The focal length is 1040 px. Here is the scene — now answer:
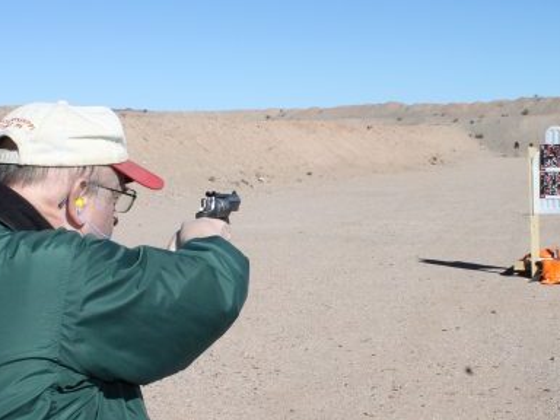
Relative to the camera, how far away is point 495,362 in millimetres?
7881

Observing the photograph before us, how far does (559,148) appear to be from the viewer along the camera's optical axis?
12699mm

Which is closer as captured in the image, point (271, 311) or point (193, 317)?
point (193, 317)

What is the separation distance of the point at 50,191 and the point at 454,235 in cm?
1625

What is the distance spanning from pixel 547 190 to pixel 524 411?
679 centimetres

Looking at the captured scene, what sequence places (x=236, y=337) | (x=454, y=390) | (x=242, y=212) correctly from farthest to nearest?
(x=242, y=212)
(x=236, y=337)
(x=454, y=390)

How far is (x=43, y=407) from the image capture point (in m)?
2.00

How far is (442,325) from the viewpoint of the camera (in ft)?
31.0

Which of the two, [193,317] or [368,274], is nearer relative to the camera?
[193,317]

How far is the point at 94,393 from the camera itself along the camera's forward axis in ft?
6.83

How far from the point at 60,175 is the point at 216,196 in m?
0.56

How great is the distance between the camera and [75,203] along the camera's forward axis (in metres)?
2.25

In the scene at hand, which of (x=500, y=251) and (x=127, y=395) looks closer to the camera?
(x=127, y=395)

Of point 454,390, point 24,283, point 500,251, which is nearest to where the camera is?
point 24,283

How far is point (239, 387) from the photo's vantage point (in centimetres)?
739

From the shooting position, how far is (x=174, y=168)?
118 ft

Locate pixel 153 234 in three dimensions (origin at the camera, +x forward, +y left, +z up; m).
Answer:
(18.66, 2.26, -0.43)

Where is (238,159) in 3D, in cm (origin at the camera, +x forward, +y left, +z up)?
(3992, 159, 193)

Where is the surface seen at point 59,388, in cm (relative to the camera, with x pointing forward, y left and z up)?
(202, 43, -35)

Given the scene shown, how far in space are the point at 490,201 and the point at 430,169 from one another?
71.2 ft

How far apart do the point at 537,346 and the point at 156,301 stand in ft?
22.8

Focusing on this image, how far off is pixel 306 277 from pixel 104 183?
10.7 meters

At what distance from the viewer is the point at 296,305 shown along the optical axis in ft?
35.5
